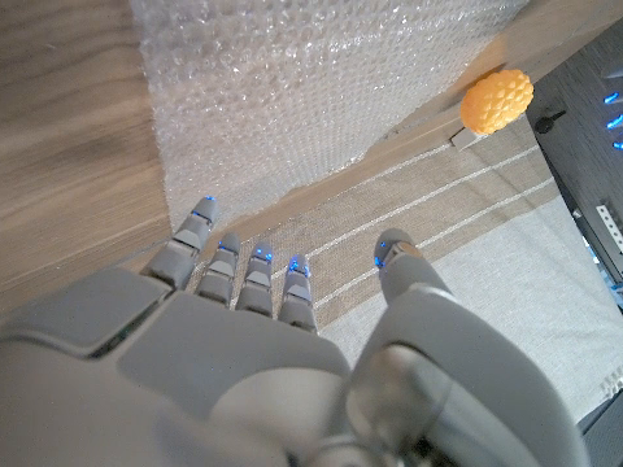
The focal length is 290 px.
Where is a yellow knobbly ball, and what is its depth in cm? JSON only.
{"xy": [500, 96], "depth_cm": 46.3}
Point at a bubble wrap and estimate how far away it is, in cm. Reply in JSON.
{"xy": [286, 78], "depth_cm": 22.0}
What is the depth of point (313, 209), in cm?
76.3
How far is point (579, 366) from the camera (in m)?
0.838
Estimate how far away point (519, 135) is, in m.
0.961
